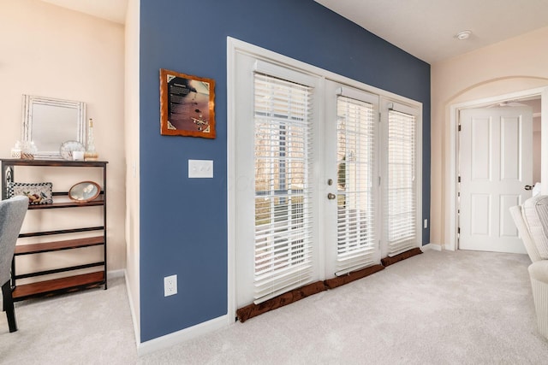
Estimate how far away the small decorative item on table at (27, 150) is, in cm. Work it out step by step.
Edges: (16, 147), (36, 147)
Physical span ≈ 17.2 cm
Span in the image = 36 - 16 = 20 px
Focal length ≈ 260 px
Depth = focal length * physical span / span in the image = 260 * 17.2 / 20 = 223.6 cm
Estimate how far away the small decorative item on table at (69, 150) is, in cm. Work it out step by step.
Edges: (59, 150), (84, 150)
Physical span ≈ 24.2 cm
Span in the image = 84 - 59 = 25 px
Depth = focal length * physical span / span in the image = 260 * 24.2 / 25 = 251.7 cm
